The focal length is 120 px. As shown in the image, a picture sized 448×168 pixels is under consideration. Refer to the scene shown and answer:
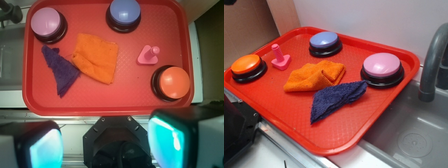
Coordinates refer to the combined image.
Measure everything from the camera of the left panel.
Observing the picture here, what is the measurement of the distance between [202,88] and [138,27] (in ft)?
0.775

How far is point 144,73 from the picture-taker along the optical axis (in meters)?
0.296

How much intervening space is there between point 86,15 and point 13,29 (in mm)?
202

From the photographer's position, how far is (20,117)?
0.899 ft

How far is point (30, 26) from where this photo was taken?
0.275m

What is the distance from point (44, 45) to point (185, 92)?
35.4 centimetres

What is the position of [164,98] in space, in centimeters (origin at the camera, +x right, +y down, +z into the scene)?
(12.0, 3.2, 27.3)

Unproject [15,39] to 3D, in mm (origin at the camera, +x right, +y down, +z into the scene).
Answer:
(-254, -117, 283)

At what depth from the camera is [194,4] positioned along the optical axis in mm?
270

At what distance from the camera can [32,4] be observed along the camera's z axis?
290 mm

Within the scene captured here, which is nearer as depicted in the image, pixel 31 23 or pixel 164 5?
pixel 31 23

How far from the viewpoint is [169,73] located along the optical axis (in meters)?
0.262

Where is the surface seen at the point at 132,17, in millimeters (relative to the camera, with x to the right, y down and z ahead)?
(47, -154, 269)

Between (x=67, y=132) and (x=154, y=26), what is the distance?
347 millimetres

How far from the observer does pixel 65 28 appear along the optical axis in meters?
0.281

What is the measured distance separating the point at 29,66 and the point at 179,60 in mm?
376

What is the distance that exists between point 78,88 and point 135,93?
0.454 ft

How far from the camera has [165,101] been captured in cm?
29.4

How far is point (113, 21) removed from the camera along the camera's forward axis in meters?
0.278
